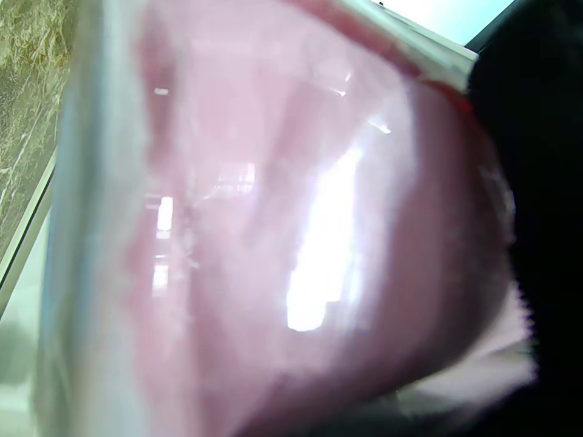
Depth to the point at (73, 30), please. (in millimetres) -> Looks like 425 millimetres.
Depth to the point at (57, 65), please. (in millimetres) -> Looks like 411 millimetres.
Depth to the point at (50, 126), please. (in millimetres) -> Looks like 444 millimetres.
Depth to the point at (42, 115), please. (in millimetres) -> Looks like 409 millimetres.
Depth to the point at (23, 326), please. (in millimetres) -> Looks like 484 millimetres.
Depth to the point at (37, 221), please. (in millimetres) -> Looks like 507 millimetres.
